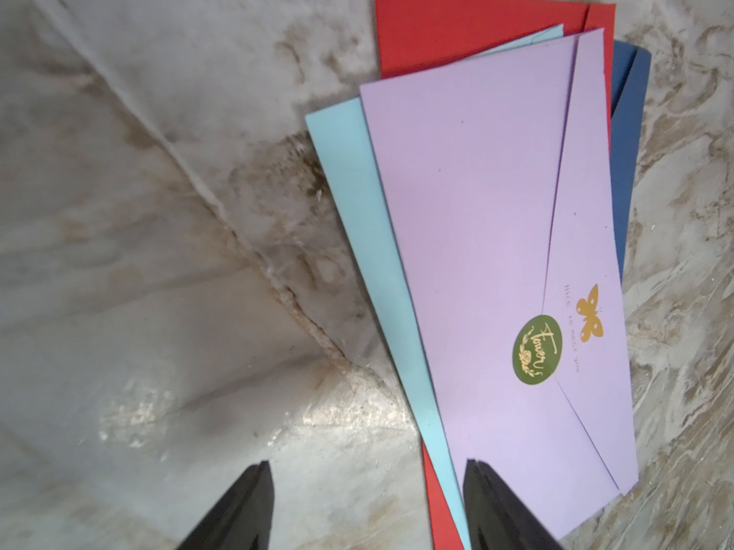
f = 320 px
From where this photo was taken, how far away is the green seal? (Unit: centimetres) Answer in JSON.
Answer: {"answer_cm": 15.6}
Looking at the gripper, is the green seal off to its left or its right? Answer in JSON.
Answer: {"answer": "right"}
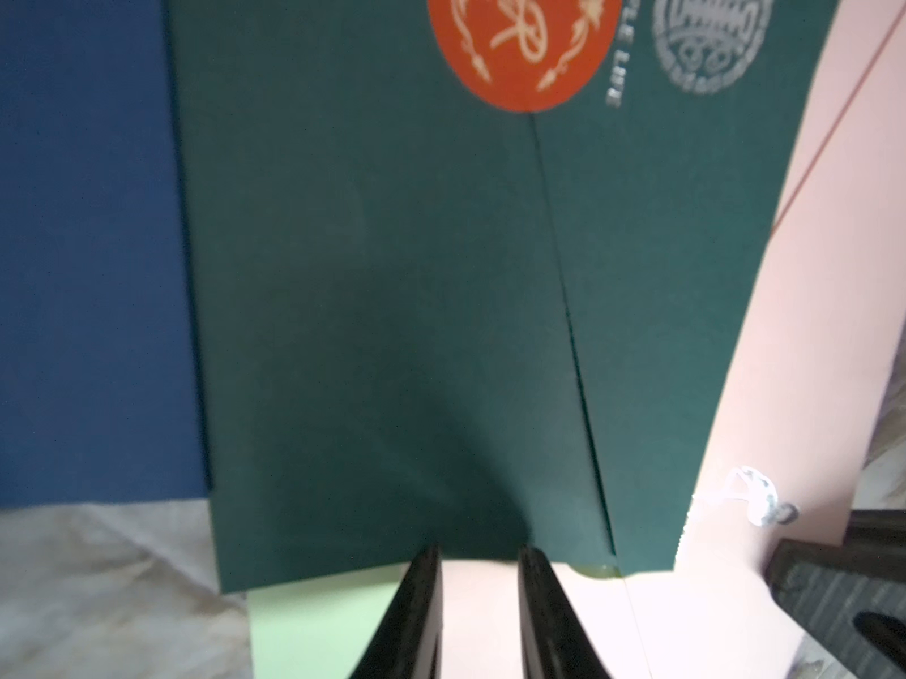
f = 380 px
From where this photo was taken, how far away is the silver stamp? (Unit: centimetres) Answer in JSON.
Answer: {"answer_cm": 7.7}
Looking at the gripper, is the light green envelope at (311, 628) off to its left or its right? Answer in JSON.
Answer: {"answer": "left"}
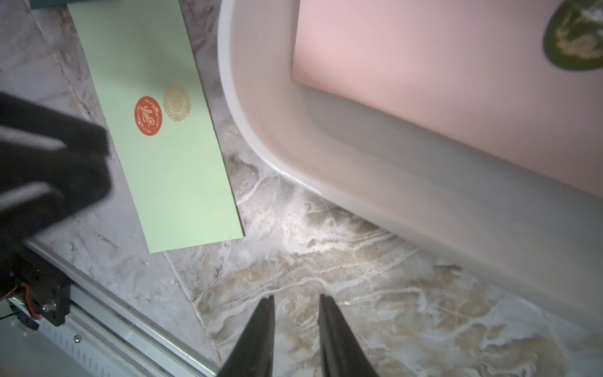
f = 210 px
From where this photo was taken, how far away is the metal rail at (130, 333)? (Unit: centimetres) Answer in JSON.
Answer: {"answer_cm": 24.1}
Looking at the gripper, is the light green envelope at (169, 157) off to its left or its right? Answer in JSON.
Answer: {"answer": "left"}
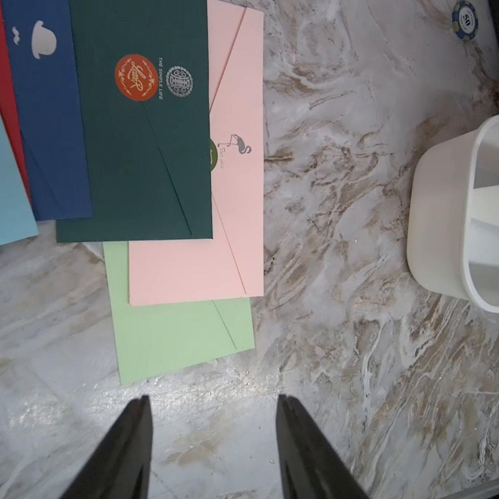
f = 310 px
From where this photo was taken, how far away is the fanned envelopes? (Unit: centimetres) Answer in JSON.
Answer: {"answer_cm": 22.2}
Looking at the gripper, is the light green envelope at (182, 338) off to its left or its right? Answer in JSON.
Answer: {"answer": "left"}
